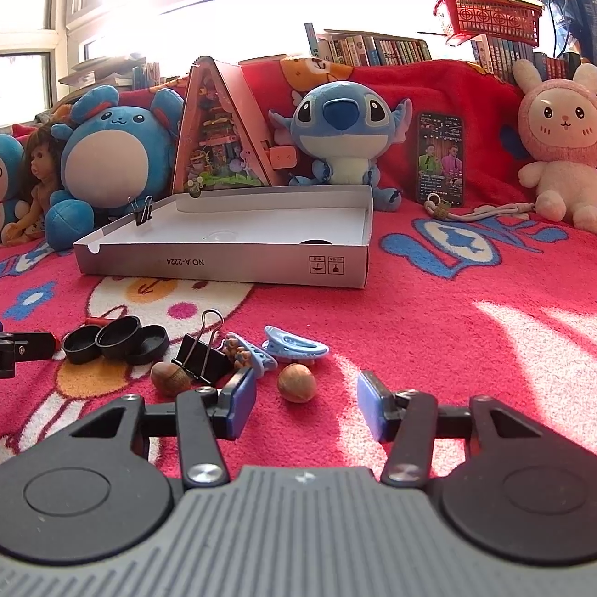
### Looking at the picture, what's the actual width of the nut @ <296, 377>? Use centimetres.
1.9 centimetres

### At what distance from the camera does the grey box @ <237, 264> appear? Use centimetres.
27.2 centimetres

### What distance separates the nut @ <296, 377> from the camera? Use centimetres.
16.5 centimetres

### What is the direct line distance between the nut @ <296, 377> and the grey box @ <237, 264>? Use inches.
5.3 inches

